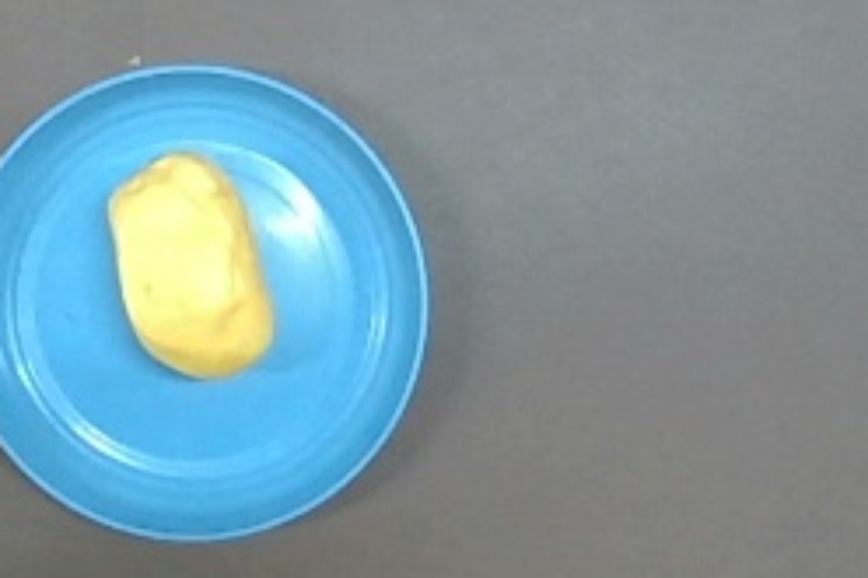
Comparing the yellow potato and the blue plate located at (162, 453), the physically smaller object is the yellow potato.
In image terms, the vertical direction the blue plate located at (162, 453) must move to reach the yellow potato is up.
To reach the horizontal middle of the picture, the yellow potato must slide right.
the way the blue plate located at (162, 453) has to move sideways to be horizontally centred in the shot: right.
